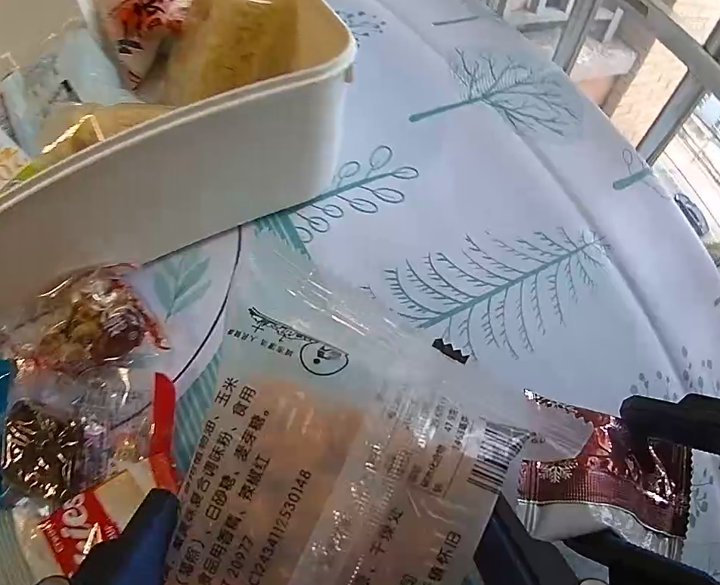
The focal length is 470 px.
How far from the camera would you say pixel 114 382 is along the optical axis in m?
0.177

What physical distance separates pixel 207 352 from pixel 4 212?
0.105 metres

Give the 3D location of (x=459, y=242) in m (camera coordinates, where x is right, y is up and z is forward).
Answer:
(0.048, 0.025, 0.221)

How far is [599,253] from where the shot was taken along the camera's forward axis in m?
0.225

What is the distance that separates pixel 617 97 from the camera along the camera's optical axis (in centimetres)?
156.5

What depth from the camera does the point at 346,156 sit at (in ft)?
0.788

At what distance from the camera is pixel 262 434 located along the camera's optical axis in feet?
0.322

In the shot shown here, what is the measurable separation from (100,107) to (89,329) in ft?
0.326

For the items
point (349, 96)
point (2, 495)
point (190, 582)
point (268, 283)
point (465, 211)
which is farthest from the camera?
point (349, 96)

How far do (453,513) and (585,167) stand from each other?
23.2 centimetres

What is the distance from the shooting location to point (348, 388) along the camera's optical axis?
10.3 centimetres

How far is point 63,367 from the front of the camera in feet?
0.555

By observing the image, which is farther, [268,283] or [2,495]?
[2,495]

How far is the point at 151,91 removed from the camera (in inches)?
10.24

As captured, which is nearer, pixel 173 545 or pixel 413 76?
pixel 173 545

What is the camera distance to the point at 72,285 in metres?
0.173

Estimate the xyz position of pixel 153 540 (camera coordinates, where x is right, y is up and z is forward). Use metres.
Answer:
(-0.044, -0.052, 0.082)

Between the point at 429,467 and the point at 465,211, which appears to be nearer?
the point at 429,467

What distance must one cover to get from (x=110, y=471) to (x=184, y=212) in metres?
0.115

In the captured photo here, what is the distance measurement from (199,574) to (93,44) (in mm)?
300

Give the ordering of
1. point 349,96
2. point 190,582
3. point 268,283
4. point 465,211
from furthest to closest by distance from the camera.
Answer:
1. point 349,96
2. point 465,211
3. point 268,283
4. point 190,582

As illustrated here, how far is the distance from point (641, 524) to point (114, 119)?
25.2 cm

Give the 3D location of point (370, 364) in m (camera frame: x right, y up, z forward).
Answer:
(0.003, -0.017, 0.107)
